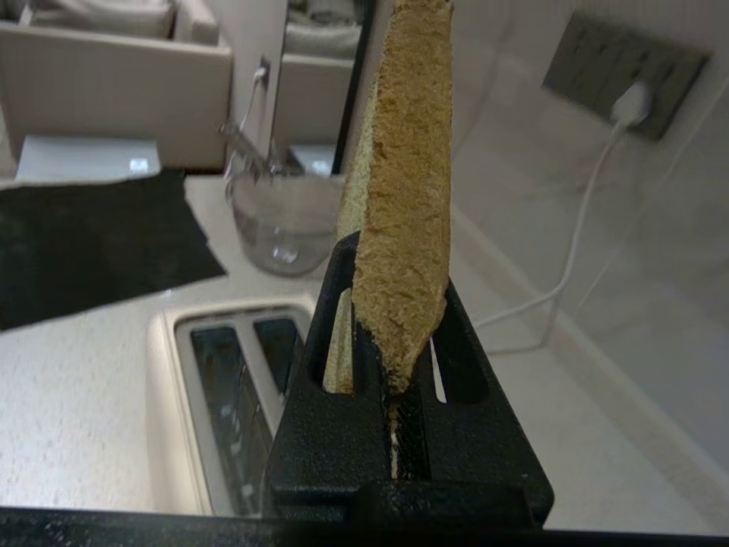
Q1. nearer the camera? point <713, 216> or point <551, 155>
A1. Point <713, 216> is in front.

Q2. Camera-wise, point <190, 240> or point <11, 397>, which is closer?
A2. Pretty sure it's point <11, 397>.

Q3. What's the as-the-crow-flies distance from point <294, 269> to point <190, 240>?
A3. Somewhere around 151 mm.

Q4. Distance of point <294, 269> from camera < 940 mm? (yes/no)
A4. yes

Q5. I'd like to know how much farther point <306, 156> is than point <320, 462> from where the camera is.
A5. Estimated 2093 mm.

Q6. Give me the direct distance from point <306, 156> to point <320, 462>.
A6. That's roughly 2178 mm.

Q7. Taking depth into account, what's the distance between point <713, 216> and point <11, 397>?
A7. Close to 665 mm.

